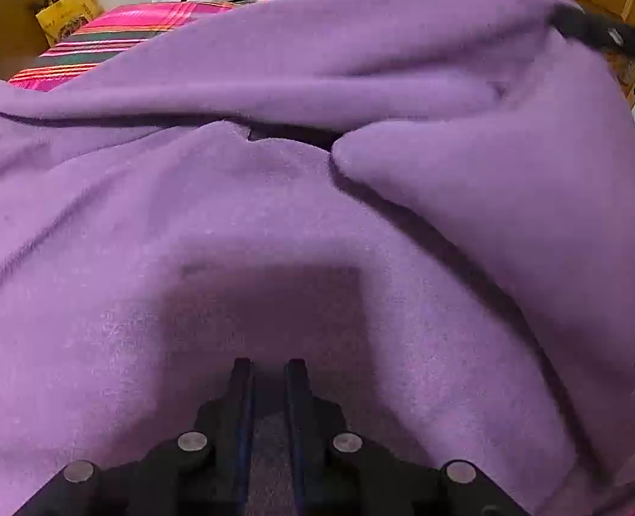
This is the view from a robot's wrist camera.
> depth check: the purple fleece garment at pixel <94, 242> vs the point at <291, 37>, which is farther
the point at <291, 37>
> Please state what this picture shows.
The picture shows a close view of a rumpled purple cloth with the two black fingers of a gripper in front of it.
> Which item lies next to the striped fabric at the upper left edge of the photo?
A yellow object
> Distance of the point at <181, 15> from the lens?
about 0.395 metres
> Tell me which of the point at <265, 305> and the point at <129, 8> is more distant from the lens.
the point at <129, 8>
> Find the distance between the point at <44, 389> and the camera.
about 0.097 metres
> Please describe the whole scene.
A large piece of soft purple fabric, loosely folded and creased, fills most of the view, and a dark shadow falls across its lower part. Two black gripper fingers with round silver-coloured fasteners reach in from the bottom edge. Brightly striped pink fabric and a yellow object are partly visible at the upper left, and a black object appears at the upper right.
